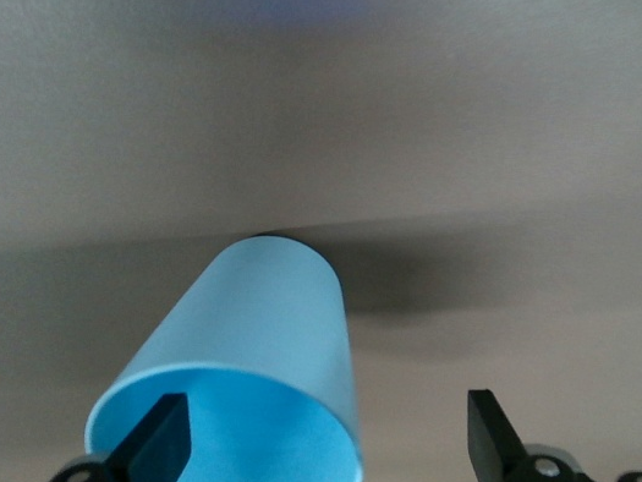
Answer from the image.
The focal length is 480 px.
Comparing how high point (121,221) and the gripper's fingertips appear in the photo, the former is higher.
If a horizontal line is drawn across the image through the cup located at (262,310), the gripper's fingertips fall below it.
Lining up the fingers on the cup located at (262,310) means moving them 19mm to the left and 36mm up.
